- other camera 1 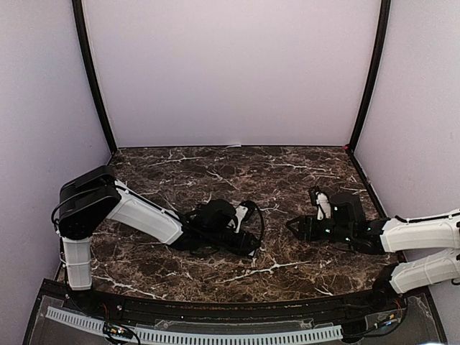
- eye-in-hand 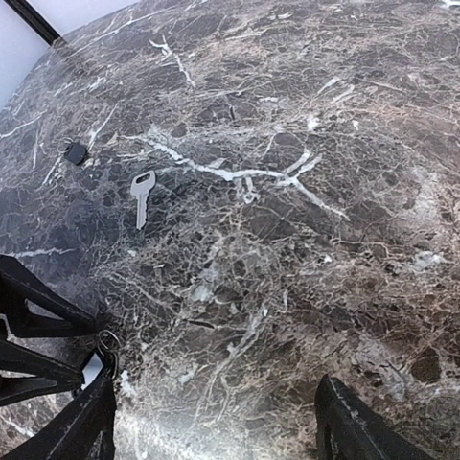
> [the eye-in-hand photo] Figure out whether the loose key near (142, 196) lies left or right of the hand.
left
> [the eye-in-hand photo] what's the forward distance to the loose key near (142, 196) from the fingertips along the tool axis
around 17.9 centimetres
